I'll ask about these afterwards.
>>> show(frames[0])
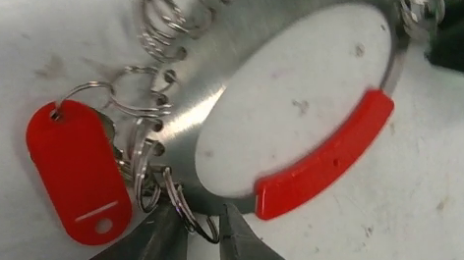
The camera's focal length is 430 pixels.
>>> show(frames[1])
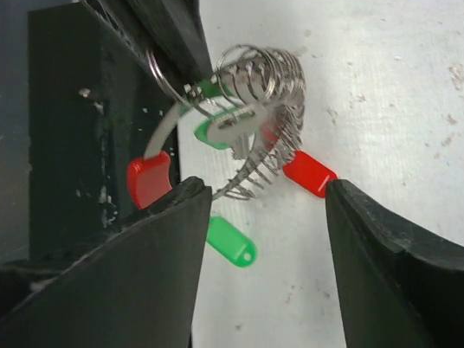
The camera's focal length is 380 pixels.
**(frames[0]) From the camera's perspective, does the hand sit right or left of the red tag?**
Right

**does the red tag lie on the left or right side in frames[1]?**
Right

